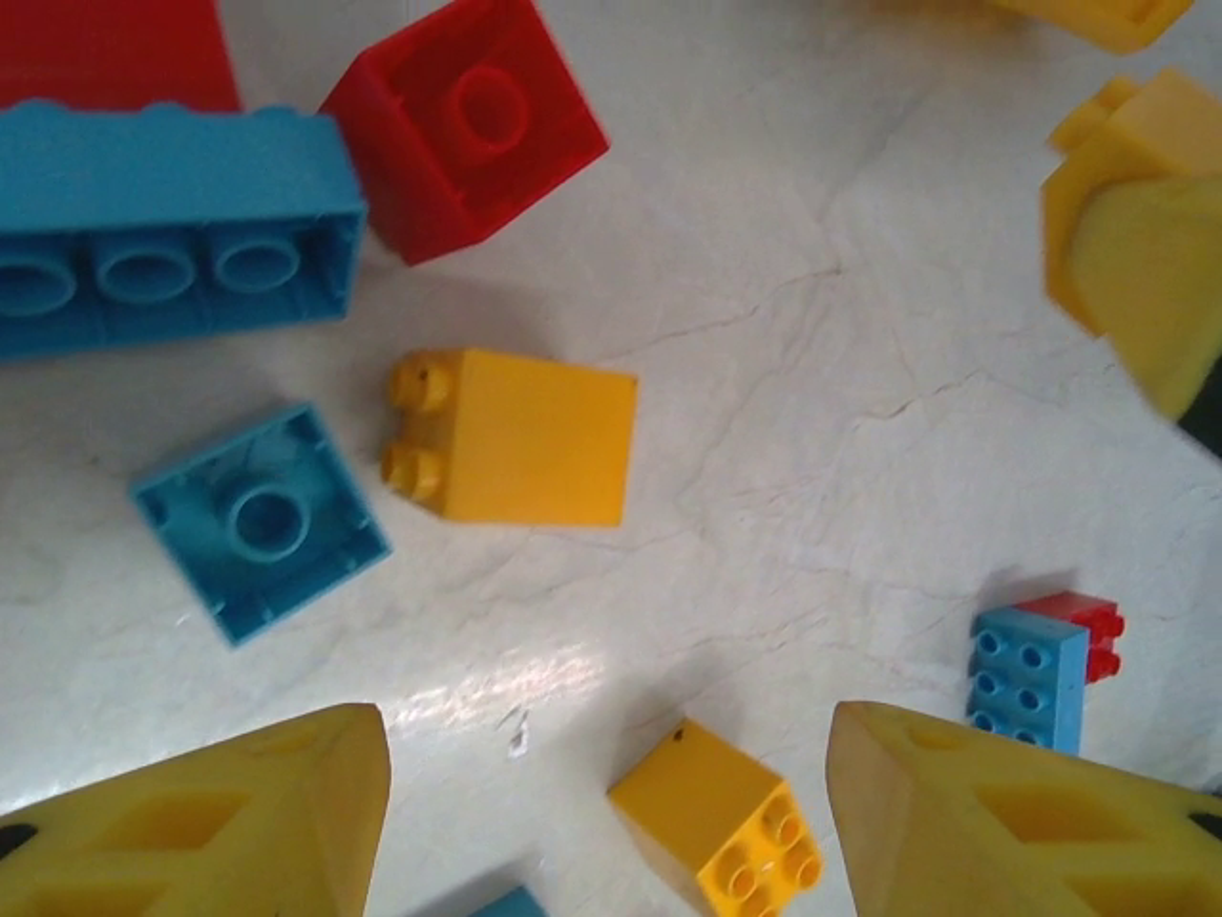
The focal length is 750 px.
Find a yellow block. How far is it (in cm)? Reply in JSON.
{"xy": [510, 438], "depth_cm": 13.9}
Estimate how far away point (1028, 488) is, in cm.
29.5
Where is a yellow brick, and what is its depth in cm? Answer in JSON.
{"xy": [711, 816], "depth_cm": 18.0}
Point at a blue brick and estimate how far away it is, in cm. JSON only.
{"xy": [264, 520], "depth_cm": 13.0}
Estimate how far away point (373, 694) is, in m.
0.163
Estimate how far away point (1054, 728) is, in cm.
26.3
